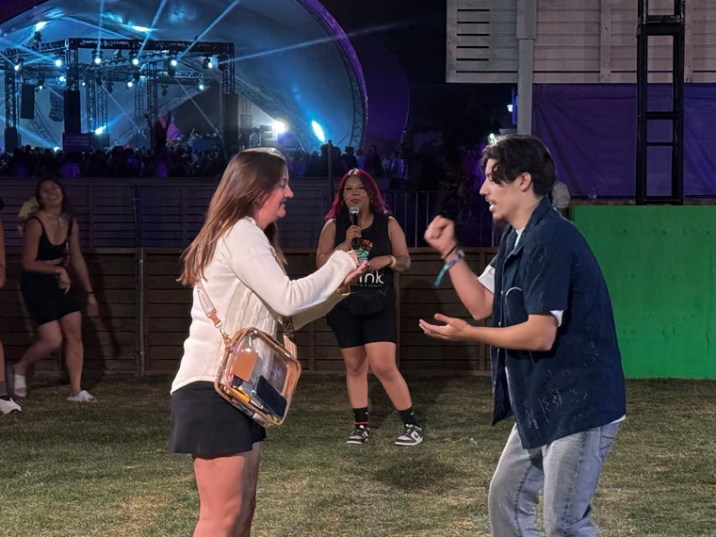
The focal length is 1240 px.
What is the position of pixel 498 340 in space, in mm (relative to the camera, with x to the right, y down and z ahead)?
(476, 243, 4195)

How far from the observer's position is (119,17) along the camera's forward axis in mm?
38959

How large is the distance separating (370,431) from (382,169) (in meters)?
14.7

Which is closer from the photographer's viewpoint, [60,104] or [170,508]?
[170,508]

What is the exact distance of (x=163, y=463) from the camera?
815 centimetres

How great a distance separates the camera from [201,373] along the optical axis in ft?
14.3

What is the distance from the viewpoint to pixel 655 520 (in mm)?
6627

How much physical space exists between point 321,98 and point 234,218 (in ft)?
121

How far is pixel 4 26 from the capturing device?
3367cm

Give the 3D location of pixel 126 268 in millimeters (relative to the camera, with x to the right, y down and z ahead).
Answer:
(-2264, -4, 12225)

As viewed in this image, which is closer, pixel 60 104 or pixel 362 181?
pixel 362 181

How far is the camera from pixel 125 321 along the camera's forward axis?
40.2 feet

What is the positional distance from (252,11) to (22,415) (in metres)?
29.1

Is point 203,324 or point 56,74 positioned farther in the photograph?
point 56,74

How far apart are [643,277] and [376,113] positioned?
29828 millimetres

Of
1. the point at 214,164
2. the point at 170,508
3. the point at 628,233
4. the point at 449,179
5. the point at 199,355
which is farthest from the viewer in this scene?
the point at 214,164

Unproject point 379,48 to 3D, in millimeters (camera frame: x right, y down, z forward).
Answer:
(780, -8075, 45737)

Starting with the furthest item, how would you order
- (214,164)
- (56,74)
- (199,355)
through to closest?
1. (56,74)
2. (214,164)
3. (199,355)

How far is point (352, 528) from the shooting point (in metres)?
6.50

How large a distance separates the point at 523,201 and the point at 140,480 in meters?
4.01

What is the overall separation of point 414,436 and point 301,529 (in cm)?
243

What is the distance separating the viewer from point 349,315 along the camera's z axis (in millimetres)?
8742

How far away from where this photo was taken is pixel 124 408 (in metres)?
10.3
